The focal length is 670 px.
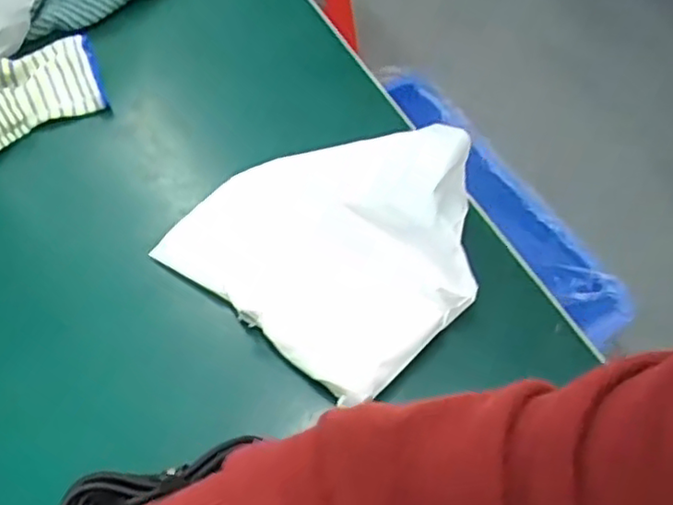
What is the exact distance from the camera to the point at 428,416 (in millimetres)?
270

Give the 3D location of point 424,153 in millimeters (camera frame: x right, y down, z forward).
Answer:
(55, -61, 413)

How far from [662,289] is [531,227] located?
599mm

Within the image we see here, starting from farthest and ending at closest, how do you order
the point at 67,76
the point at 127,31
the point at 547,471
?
the point at 127,31 → the point at 67,76 → the point at 547,471

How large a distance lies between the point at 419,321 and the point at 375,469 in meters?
0.15

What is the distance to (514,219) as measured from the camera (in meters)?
1.15

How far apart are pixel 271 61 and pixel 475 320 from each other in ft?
0.96

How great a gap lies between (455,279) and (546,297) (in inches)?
2.73

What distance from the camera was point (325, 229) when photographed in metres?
0.42

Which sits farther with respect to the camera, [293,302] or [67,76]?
[67,76]

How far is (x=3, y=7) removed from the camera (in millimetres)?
515

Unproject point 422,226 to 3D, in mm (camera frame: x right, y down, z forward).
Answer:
(53, -16, 411)

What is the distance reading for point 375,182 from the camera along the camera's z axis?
16.17 inches

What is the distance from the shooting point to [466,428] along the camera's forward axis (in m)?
0.26

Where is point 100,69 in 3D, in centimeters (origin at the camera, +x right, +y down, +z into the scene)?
(-19.4, -15.0, 54.6)

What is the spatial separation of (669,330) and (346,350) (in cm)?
145.6

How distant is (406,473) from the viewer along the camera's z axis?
248 millimetres

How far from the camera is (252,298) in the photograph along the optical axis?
1.341ft

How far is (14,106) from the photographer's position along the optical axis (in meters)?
0.51

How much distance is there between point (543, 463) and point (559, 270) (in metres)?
0.94

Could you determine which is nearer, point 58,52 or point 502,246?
point 502,246

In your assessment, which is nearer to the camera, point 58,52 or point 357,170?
point 357,170

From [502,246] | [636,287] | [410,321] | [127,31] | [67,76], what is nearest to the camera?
[410,321]
